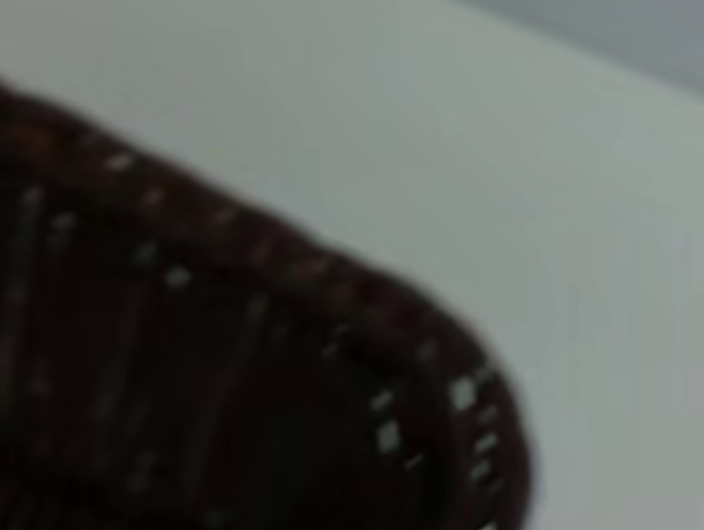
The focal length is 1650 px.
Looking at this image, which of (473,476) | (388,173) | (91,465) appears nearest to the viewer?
(473,476)

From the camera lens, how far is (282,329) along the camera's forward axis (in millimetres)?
310

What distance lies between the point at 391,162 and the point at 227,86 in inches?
1.95

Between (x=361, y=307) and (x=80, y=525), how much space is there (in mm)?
107

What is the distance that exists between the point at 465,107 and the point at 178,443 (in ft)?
0.49

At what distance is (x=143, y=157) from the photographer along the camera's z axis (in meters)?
0.31

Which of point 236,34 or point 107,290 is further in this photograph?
point 236,34

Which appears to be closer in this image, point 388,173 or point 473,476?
point 473,476

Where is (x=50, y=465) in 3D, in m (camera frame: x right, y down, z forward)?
(-0.067, 0.045, 0.373)

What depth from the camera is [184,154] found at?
0.43 m

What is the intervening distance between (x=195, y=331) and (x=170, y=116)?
0.13 m

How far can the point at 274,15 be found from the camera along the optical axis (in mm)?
465

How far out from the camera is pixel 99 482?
0.37 m

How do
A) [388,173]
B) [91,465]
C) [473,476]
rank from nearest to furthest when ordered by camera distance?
[473,476]
[91,465]
[388,173]

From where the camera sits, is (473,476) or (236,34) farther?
(236,34)

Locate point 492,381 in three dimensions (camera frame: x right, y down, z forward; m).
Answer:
(0.025, 0.021, 0.297)

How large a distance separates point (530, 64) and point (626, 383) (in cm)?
10.4

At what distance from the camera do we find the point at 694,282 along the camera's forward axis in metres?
0.44

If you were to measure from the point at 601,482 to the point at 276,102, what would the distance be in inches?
5.29

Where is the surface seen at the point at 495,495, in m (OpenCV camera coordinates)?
(0.025, 0.040, 0.288)

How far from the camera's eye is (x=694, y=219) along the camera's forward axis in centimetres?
45.1

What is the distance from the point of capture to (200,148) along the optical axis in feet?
1.43

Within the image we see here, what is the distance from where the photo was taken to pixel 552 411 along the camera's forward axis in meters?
0.41
